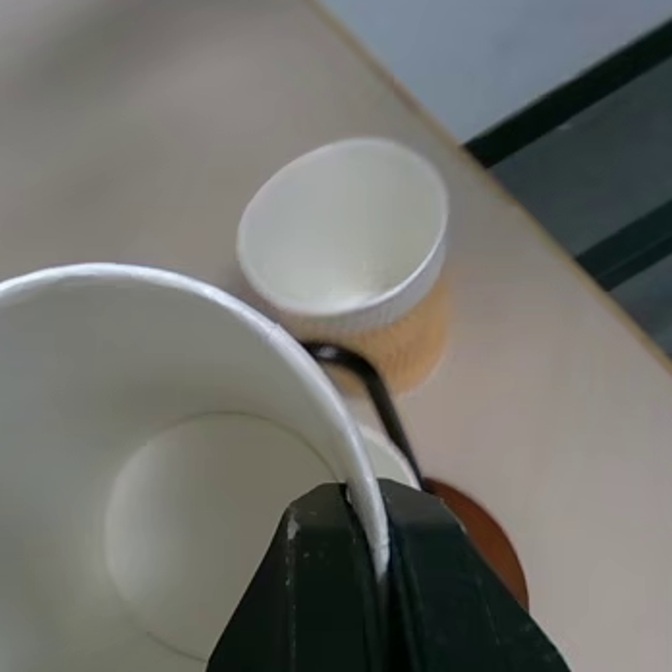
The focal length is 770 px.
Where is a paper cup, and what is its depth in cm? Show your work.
Location: (329, 228)
Endpoints: (259, 192), (444, 292)
Apparent span = √((444 - 259)² + (292 - 192)²) = 210 px
Actual span ≈ 8.0 cm
Depth = focal length · actual span / apparent span = 770 · 8.0 / 210 = 29.3 cm
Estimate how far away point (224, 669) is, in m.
0.065
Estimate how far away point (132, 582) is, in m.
0.156
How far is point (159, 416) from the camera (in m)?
0.144
